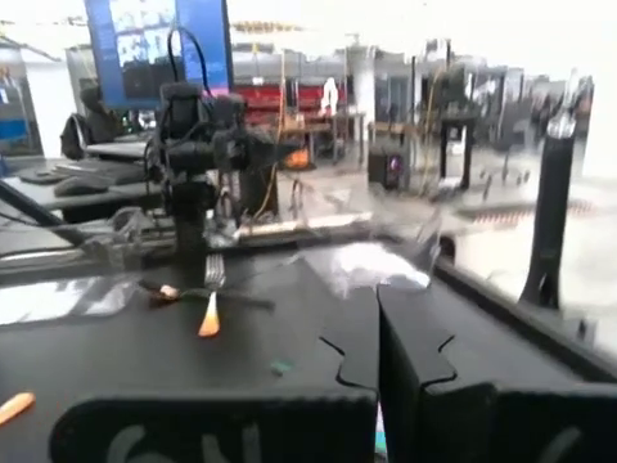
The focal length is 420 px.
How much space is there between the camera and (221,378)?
1.368 ft

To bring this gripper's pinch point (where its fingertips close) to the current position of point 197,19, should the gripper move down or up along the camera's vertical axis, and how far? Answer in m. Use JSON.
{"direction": "up", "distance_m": 0.667}

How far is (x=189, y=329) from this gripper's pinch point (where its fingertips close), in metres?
0.447

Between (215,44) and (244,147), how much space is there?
2.659 ft

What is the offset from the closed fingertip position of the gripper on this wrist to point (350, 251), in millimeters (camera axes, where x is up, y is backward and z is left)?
(-15, -606, -56)

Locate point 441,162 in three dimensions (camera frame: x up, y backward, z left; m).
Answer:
(0.758, -4.551, -1.472)

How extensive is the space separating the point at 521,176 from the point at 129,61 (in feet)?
13.553

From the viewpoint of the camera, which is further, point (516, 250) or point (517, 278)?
point (516, 250)

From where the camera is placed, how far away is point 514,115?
428.5 centimetres

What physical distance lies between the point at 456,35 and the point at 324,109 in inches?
62.07

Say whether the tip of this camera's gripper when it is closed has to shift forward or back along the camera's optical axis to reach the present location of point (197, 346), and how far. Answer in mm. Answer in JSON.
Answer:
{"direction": "forward", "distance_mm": 366}

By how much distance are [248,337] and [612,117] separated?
16.084 ft

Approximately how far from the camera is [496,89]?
426.9cm

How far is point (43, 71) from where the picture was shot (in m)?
3.796

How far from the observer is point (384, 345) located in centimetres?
8.3

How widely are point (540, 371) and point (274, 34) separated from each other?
471.0 cm

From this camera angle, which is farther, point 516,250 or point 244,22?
point 244,22

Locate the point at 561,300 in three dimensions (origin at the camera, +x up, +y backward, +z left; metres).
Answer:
(-0.365, -2.140, -1.340)

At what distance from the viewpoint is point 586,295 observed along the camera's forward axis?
87.41 inches

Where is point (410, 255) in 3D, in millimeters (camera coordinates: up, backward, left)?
(-34, -596, -148)

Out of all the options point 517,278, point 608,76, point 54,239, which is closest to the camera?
point 54,239

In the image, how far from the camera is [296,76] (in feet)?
15.125

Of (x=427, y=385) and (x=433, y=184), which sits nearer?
(x=427, y=385)

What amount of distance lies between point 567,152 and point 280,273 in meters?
1.780

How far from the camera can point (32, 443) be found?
1.141 ft

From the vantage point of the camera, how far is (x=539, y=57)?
4055 millimetres

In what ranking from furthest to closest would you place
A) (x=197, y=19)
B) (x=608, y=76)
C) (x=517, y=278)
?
(x=608, y=76), (x=517, y=278), (x=197, y=19)
